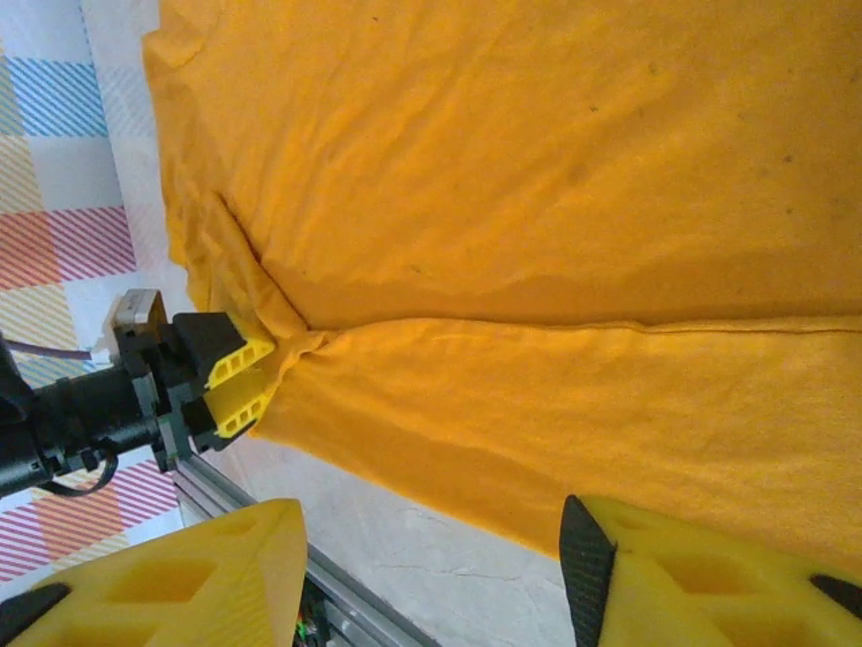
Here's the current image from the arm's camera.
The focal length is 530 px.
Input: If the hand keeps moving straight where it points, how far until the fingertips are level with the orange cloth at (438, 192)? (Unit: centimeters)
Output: ~17.9cm.
